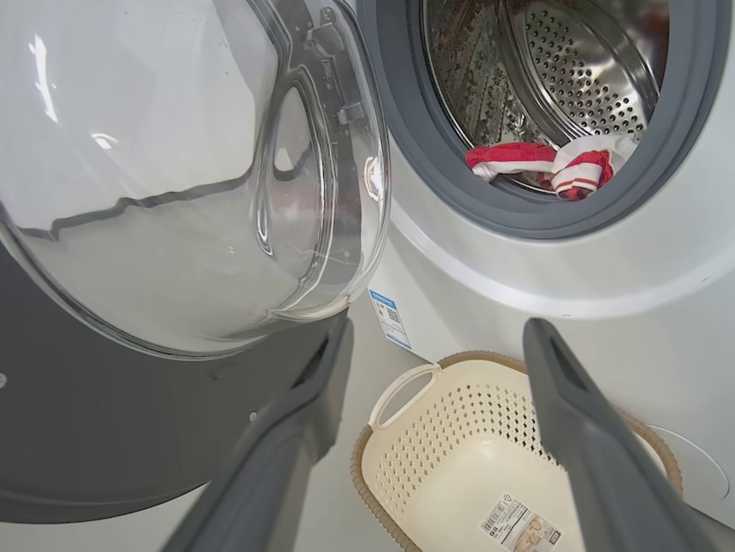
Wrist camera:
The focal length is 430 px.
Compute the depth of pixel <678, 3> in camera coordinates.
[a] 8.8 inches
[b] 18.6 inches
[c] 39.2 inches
[a]
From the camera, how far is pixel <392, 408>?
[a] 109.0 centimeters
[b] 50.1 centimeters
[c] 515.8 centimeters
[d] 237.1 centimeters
[b]
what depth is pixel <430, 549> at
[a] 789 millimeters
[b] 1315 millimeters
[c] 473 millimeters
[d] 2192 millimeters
[c]
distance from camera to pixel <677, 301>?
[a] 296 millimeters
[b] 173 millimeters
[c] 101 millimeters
[a]
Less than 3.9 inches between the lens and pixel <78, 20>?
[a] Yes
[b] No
[b]
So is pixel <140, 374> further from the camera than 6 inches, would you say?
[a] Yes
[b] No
[a]
